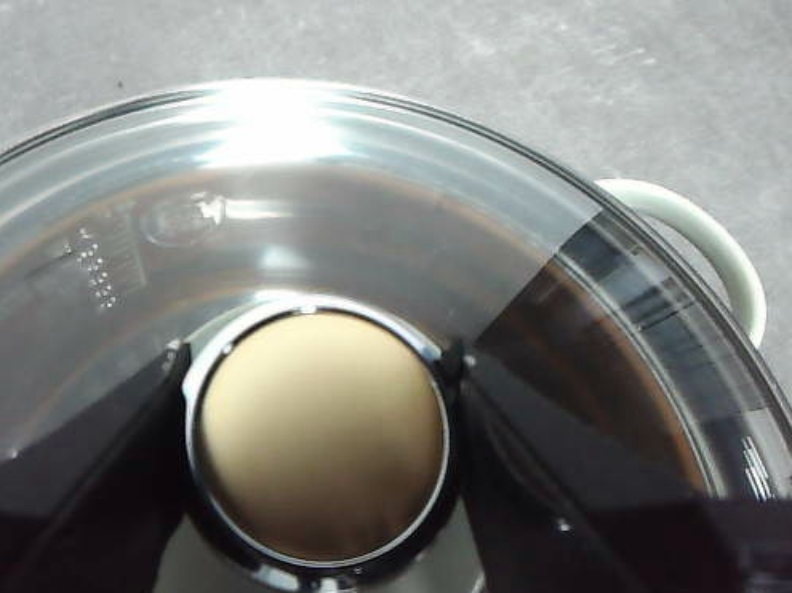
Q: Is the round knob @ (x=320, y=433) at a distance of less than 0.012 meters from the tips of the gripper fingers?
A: No
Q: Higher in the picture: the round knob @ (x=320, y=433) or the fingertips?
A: The fingertips
